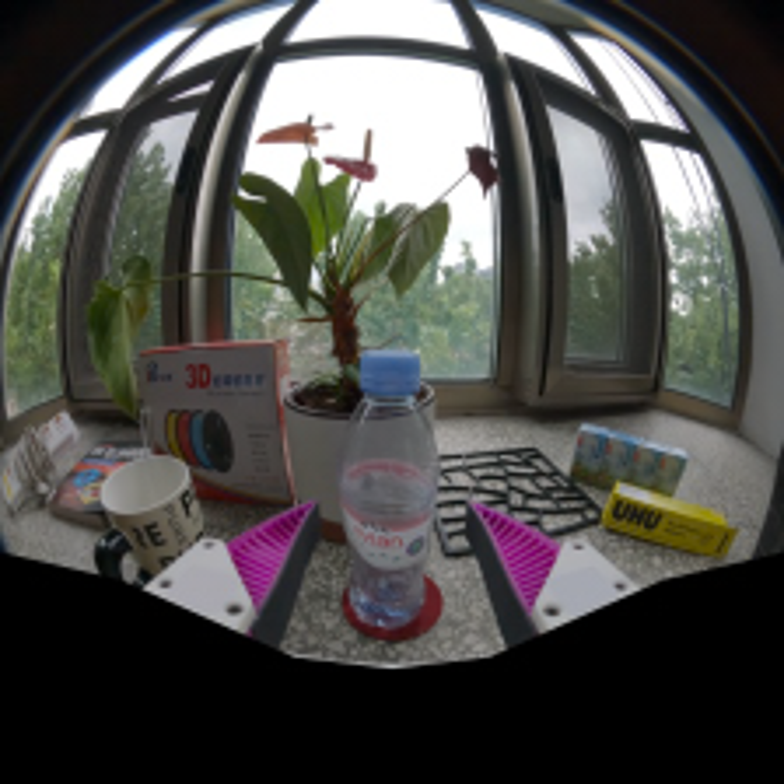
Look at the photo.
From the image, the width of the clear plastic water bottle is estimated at 0.053m.
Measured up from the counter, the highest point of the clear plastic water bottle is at 0.219m.
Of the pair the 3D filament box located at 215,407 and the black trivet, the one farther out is the black trivet.
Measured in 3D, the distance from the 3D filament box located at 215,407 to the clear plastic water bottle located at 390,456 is 0.264m.
